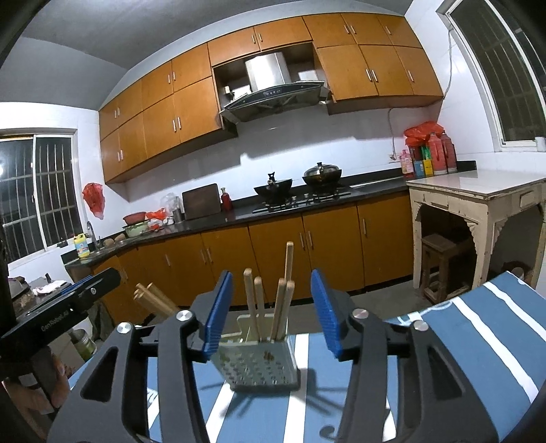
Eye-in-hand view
how far away is the spot at (103, 259) from the spot at (321, 261)
(in meters)
1.69 m
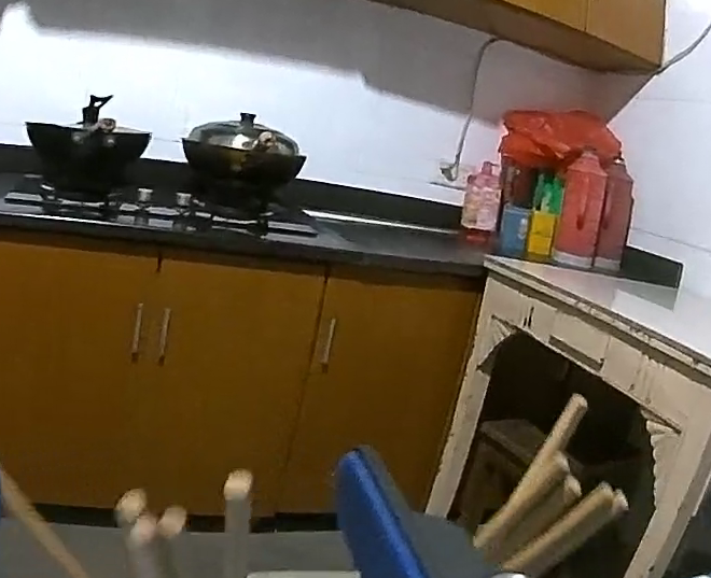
how far away is the spot at (314, 522) from the spot at (670, 346)
(in meters)
1.07 m
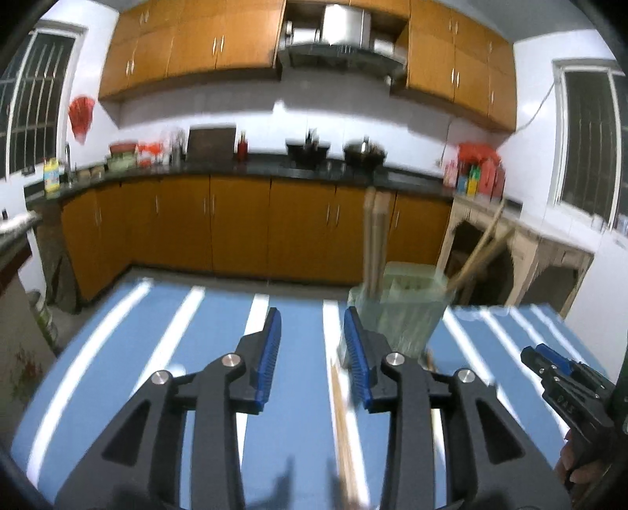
how far away is the spot at (315, 372) from the spot at (426, 132)
(in meters)
2.06 m
